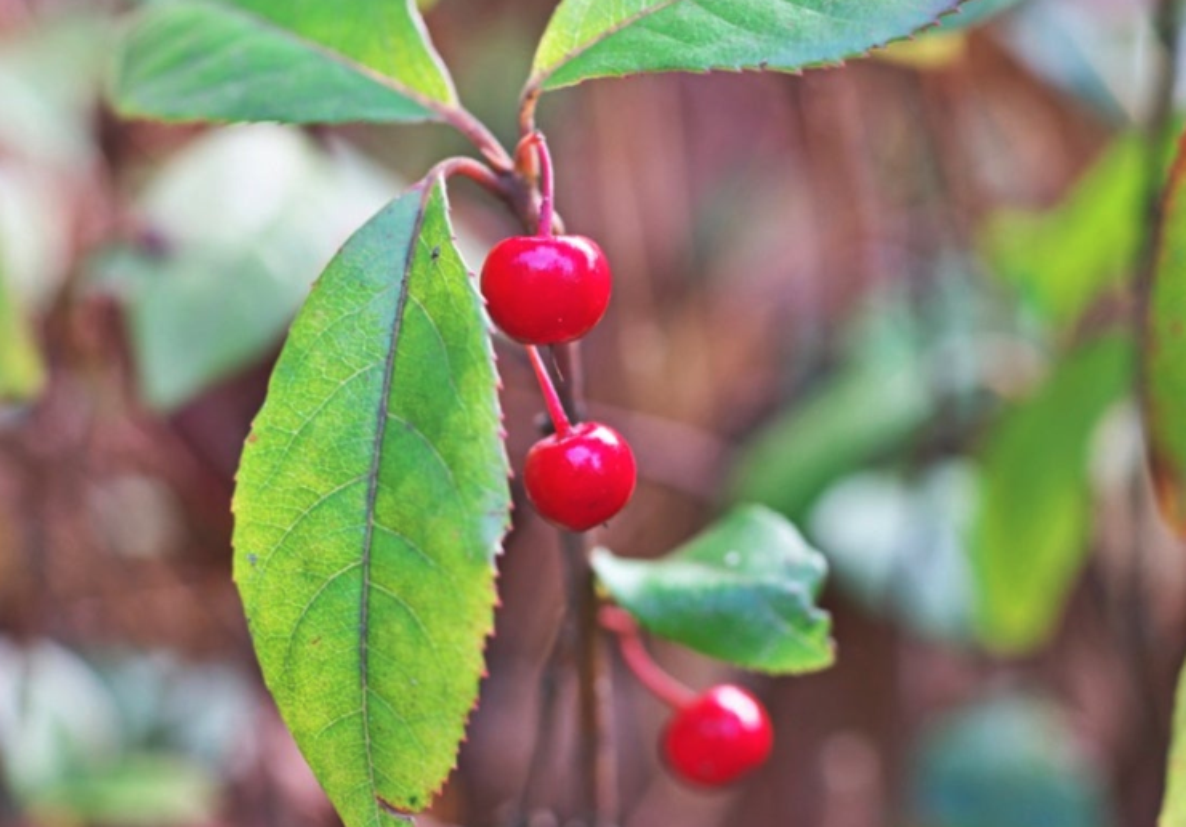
Does the width of the green leaf at (379,512) exceed 3 centimeters? (yes/no)
Answer: No
Distance between the green leaf at (379,512) and the ripe red fruit at (545,287) please
Measure in centimeters. Just the number.
Answer: 1.5
What's the real length of the green leaf at (379,512), longest dimension (centimeters)? Just the number.
Answer: 3.3
